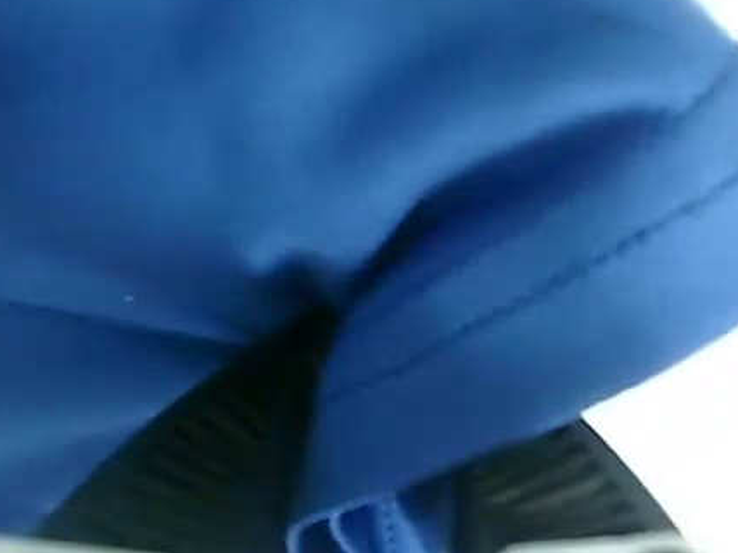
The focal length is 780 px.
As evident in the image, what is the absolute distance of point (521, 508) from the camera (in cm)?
8.8

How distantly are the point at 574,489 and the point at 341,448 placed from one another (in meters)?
0.032

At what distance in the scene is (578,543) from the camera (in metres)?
0.081

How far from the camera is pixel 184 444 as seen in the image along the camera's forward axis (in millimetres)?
100

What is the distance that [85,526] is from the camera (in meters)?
0.088

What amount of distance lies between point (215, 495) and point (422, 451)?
0.085 ft

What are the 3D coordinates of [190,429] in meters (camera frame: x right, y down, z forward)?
(-0.023, 0.019, 0.103)

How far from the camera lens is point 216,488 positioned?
94 mm

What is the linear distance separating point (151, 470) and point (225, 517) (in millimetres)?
12

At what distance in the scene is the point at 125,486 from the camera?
0.307 feet

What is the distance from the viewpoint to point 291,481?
102 millimetres

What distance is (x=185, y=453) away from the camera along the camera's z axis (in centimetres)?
9.9

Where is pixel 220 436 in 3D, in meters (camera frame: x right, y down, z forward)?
(-0.019, 0.020, 0.102)

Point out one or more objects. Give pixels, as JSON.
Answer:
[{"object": "blue shirt", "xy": [277, 102]}]
